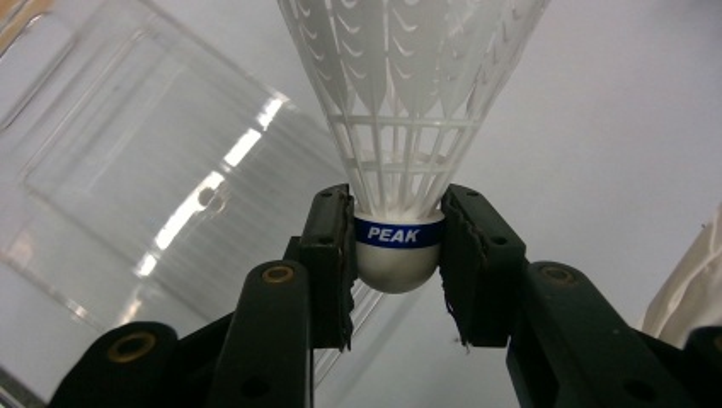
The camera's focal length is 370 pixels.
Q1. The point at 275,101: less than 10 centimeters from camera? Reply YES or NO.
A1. NO.

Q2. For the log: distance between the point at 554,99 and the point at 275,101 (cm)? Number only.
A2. 21.4

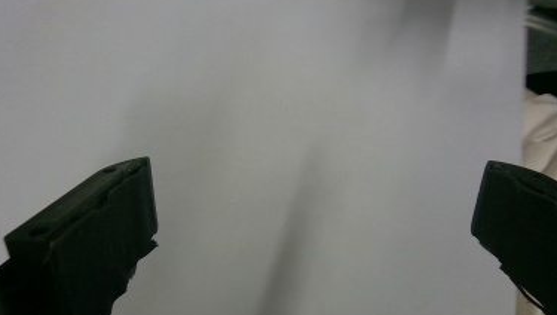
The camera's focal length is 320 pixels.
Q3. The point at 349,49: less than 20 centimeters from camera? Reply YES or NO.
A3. NO.

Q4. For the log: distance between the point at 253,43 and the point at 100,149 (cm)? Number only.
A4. 12.4

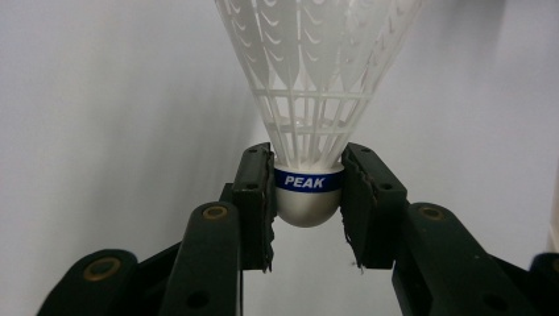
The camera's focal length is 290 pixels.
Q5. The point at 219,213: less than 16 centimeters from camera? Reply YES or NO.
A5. YES.

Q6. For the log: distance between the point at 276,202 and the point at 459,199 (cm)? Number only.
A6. 18.2

